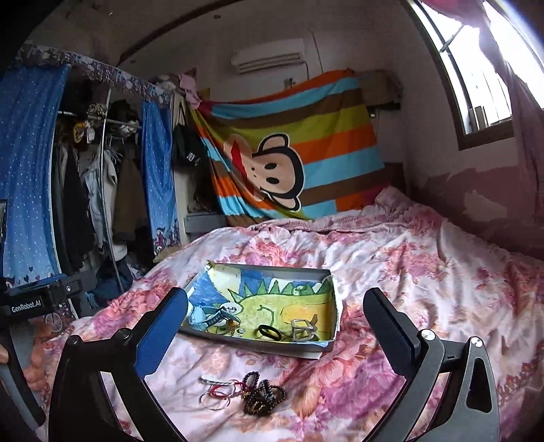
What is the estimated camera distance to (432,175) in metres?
1.185

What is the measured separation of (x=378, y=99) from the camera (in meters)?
1.489

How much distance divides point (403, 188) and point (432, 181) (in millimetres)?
450

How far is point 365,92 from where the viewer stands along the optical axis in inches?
59.45

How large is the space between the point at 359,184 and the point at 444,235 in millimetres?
973

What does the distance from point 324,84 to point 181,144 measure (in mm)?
1373

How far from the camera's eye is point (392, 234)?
0.997 metres

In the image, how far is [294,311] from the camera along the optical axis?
0.434 m

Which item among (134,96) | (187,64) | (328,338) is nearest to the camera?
(328,338)

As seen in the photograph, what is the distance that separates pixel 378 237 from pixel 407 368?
1.048 metres

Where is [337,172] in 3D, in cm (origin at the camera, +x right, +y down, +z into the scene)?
(53.6, -47.6, 164.9)

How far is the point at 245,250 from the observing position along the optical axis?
71.7 cm

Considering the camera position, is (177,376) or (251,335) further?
(251,335)

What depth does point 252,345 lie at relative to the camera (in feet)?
1.103

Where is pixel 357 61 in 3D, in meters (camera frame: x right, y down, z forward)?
(0.873, -1.751, 1.516)

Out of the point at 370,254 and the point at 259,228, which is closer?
the point at 370,254

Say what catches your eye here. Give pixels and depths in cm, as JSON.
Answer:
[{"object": "tray", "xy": [326, 345], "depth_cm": 29.3}, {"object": "dark beads", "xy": [264, 396], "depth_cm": 23.4}, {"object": "bed", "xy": [391, 272], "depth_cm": 57.6}]

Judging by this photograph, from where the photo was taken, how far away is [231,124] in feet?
5.266
